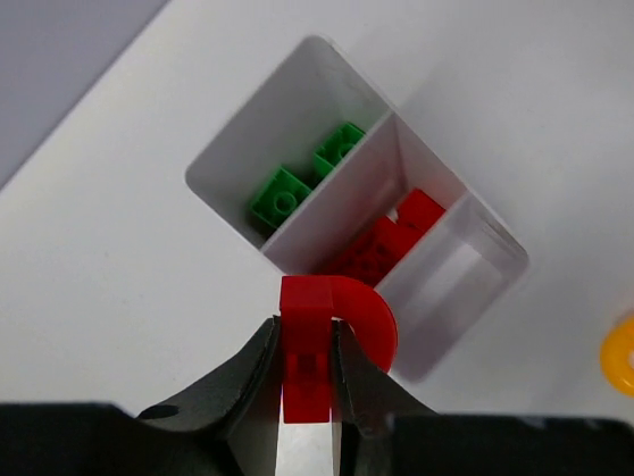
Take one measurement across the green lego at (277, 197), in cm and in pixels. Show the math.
True span ≈ 3.2 cm
Opposite edges: (259, 218), (296, 178)
Span in the image = √((296 - 259)² + (218 - 178)²) = 54 px
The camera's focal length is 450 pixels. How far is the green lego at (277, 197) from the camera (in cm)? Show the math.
Depth = focal length · true span / span in the image = 450 · 3.2 / 54 = 26.7 cm
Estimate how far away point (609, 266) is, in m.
0.28
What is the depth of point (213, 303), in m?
0.34
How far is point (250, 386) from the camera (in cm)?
8.8
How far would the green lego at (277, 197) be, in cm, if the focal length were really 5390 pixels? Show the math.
Depth = focal length · true span / span in the image = 5390 · 3.2 / 54 = 319.4 cm
